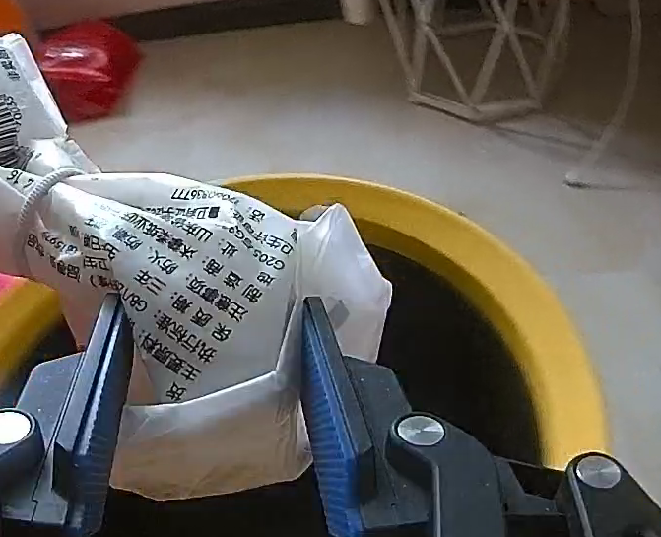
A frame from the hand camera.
Q1. Quick check: how far is the white packet at column 179, row 298 from the yellow bin at column 563, row 317 (centimeters)?
A1. 15.3

Q2. From where the camera stands, is the yellow bin at column 563, row 317 or point column 60, row 246 closer?
A2. point column 60, row 246

Q3. Estimate the distance from the camera to point column 181, row 110. Give it in centimeters.
A3. 129.7

Q4. Between point column 261, row 115 and the white packet at column 179, row 298, which is further from where the shot was taken?
A4. point column 261, row 115

Q5. How far from point column 181, row 110 is point column 261, row 115 (centimeters)?
A5. 20.9

